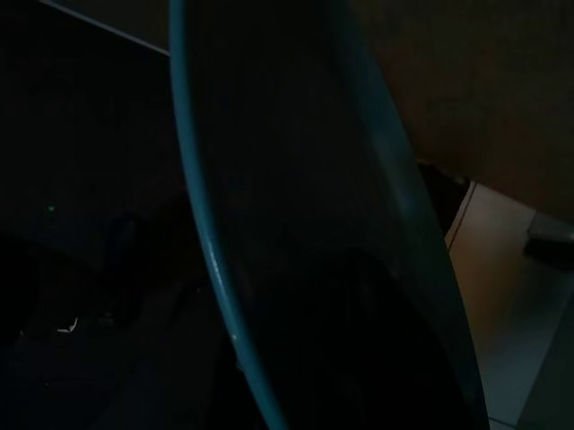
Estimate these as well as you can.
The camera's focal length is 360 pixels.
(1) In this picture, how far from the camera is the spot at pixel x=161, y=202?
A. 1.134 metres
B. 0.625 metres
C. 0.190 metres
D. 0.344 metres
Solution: B
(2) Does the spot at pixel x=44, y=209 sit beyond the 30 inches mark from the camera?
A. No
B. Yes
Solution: A
